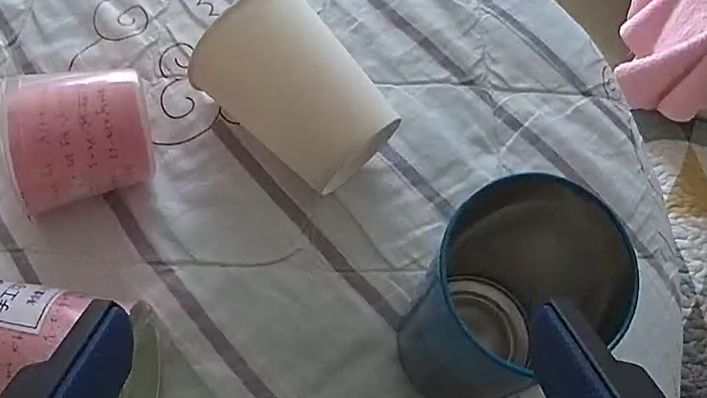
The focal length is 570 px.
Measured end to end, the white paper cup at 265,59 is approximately 3.6 inches.
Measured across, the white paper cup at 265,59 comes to 2.3 inches.
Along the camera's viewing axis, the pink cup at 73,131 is 9.3 inches out.
